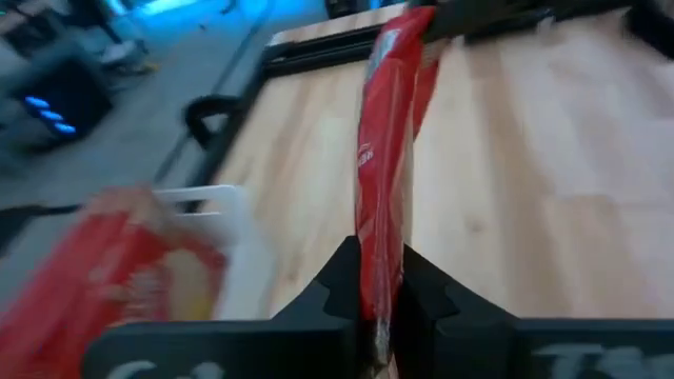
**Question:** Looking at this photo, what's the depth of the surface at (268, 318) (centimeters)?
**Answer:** 28.2

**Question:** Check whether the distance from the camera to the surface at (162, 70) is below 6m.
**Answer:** yes

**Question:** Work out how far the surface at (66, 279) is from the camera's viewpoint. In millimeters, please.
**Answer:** 219

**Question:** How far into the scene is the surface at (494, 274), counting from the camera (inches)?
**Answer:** 10.1

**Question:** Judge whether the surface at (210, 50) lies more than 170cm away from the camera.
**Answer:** yes

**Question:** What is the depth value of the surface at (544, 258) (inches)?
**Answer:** 10.0

